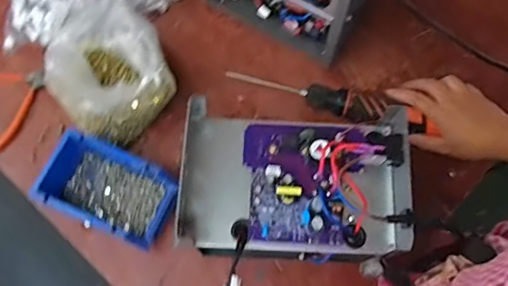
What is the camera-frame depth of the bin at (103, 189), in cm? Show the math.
Edges: (48, 160), (168, 217)
Physical size across the line of sight ≈ 17.4 cm
Apparent size = √((168 − 48)² + (217 − 160)²) = 133 px
Focal length ≈ 480 px
Depth = focal length × physical size ÷ apparent size = 480 × 17.4 ÷ 133 = 62.8 cm
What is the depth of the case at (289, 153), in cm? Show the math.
Edges: (179, 173), (412, 186)
Physical size across the line of sight ≈ 25.1 cm
Apparent size = √((412 − 179)² + (186 − 173)²) = 233 px
Depth = focal length × physical size ÷ apparent size = 480 × 25.1 ÷ 233 = 51.7 cm
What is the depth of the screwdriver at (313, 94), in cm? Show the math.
Edges: (224, 73), (382, 114)
Physical size across the line of sight ≈ 23.4 cm
Apparent size = √((382 − 224)² + (114 − 73)²) = 163 px
Depth = focal length × physical size ÷ apparent size = 480 × 23.4 ÷ 163 = 68.9 cm
